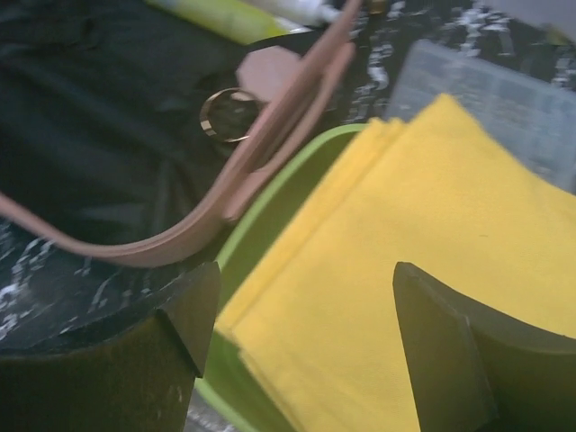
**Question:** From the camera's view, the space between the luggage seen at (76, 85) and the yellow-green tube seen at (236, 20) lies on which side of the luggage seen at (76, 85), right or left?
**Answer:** right

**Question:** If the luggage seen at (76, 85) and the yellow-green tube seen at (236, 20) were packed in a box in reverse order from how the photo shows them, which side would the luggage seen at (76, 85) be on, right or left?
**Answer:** right

